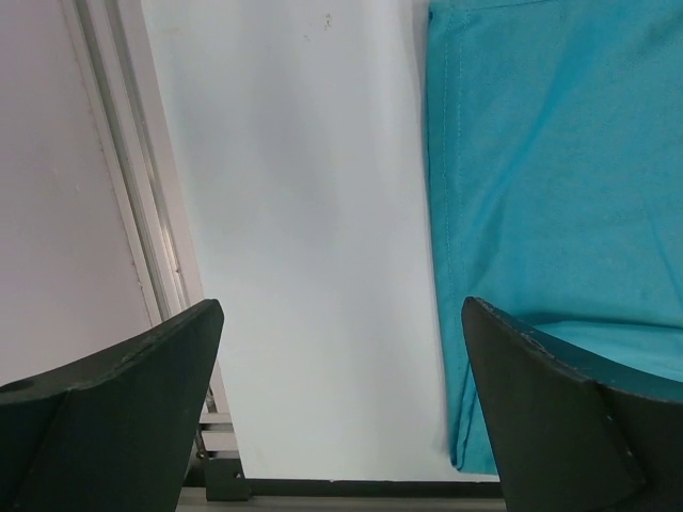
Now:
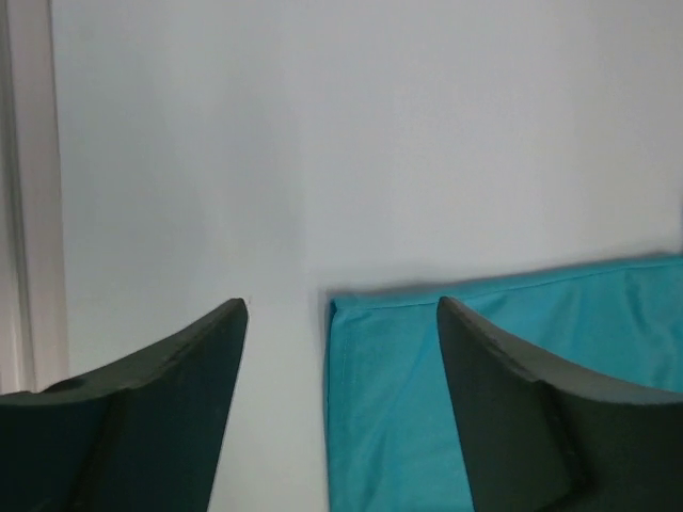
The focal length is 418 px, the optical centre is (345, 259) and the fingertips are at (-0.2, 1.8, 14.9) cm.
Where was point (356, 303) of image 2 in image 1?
[458, 3]
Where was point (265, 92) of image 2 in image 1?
out of view
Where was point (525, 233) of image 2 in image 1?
out of view
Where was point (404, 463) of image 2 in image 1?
[532, 238]
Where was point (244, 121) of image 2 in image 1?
out of view
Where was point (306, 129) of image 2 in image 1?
out of view
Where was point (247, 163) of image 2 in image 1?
out of view
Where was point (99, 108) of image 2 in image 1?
out of view
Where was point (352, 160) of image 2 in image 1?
out of view
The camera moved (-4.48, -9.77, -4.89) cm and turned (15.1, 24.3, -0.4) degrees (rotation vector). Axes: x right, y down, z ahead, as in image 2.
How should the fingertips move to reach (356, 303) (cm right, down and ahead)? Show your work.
Same point in image 1: (458, 3)
Lens distortion: small
Corrected for the turn = (458, 3) rotated by (-15.1, -24.3, 0.4) degrees = (275, 141)
Parallax in y = 141 - 303 = -162 px
Pixels from centre = 141 - 259 = -118 px
Depth = (focal length * move down - pixels from centre * move ahead) / parallax = (418 * (-9.77) - (-118) * (-4.89)) / (-162) = (-4083.86 - 577.02) / (-162) = -4660.88 / (-162) = 28.8 cm
Right of the camera = (x - centre x) * depth / focal length = (356 - 345) * 28.8 / 418 = 0.8 cm
Down from the camera = (y - centre y) * depth / focal length = (303 - 259) * 28.8 / 418 = 3.0 cm
Offset = (right, down, depth) - fingertips = (0.8, 3.0, 28.8) - (-0.2, 1.8, 14.9) = (1.0, 1.2, 13.9) cm
Between the fingers? no
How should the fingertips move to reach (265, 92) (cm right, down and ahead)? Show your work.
Same point in image 1: out of view, so can't triangulate
Estimated depth: about 26.3 cm
Right of the camera = (x - centre x) * depth / focal length = (265 - 345) * 26.3 / 418 = -5.0 cm
Down from the camera = (y - centre y) * depth / focal length = (92 - 259) * 26.3 / 418 = -10.5 cm
Offset = (right, down, depth) - fingertips = (-5.0, -10.5, 26.3) - (-0.2, 1.8, 14.9) = (-4.8, -12.3, 11.4) cm
Between the fingers? no
